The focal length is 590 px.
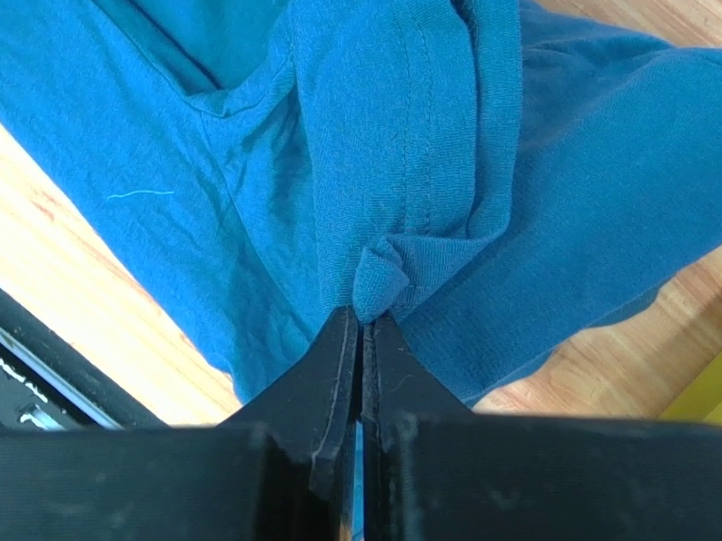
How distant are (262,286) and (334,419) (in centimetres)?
20.8

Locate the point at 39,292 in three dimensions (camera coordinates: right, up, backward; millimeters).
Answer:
(-188, -13, -340)

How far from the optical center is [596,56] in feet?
0.750

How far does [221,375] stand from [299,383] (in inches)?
9.87

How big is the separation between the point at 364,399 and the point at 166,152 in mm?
226

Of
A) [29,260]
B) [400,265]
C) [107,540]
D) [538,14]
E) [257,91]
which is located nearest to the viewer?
[107,540]

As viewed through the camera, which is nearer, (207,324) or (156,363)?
(207,324)

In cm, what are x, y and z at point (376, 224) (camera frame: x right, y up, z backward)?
(0.4, 1.2, -15.2)

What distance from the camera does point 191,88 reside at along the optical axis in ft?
0.907

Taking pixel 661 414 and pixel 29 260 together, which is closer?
pixel 661 414

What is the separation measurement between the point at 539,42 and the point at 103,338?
279mm

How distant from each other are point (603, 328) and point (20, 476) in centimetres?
29.4

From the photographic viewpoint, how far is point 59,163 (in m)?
0.300

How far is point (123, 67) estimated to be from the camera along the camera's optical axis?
27.8 centimetres

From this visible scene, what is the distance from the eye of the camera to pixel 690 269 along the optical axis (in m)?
0.277

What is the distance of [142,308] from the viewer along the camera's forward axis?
0.331 meters

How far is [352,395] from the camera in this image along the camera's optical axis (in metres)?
0.098

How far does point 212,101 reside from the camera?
0.272 m

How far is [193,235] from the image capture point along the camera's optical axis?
0.285 meters

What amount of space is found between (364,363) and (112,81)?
0.785 feet

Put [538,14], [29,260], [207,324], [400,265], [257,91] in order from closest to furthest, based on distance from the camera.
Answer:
[400,265] → [538,14] → [257,91] → [207,324] → [29,260]

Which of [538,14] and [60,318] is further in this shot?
[60,318]

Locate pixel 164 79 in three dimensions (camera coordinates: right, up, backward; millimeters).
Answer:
(-93, 91, -274)
